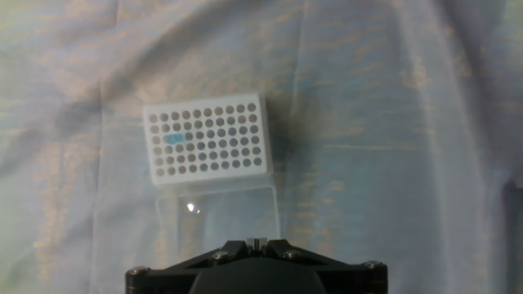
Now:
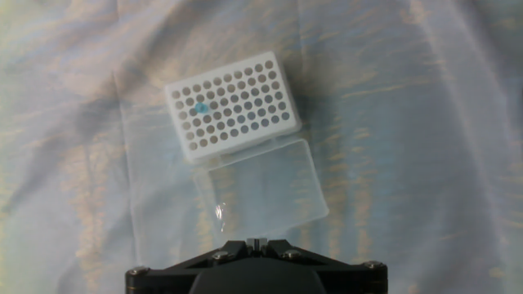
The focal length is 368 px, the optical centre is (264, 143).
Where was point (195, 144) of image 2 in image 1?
[163, 171]
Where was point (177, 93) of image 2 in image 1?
[155, 117]
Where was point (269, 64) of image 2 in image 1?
[251, 106]
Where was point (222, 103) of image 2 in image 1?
[198, 136]
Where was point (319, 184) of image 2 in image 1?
[283, 228]
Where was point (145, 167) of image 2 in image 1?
[116, 175]
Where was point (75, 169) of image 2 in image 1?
[48, 163]
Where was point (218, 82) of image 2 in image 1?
[197, 115]
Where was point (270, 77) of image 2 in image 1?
[250, 119]
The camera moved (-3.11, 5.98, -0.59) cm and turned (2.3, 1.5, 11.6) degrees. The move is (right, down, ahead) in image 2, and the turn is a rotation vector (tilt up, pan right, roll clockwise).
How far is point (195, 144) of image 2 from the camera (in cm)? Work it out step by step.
Same point in image 1: (163, 171)
Lens distortion: small
Corrected for the turn = (163, 171) rotated by (-2.3, -1.5, -11.6) degrees = (161, 207)
Parallax in y = 207 - 144 = 63 px
Pixels from centre = 207 - 143 = 64 px
Depth = (focal length * move down - pixels from centre * move ahead) / parallax = (368 * 5.98 - 64 * (-0.59)) / 63 = (2200.64 - (-37.76)) / 63 = 2238.4 / 63 = 35.5 cm
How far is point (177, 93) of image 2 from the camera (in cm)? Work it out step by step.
Same point in image 1: (155, 117)
Lens distortion: small
Corrected for the turn = (155, 117) rotated by (-2.3, -1.5, -11.6) degrees = (143, 155)
Parallax in y = 155 - 93 = 62 px
Pixels from centre = 155 - 143 = 12 px
Depth = (focal length * move down - pixels from centre * move ahead) / parallax = (368 * 5.98 - 12 * (-0.59)) / 62 = (2200.64 - (-7.08)) / 62 = 2207.72 / 62 = 35.6 cm
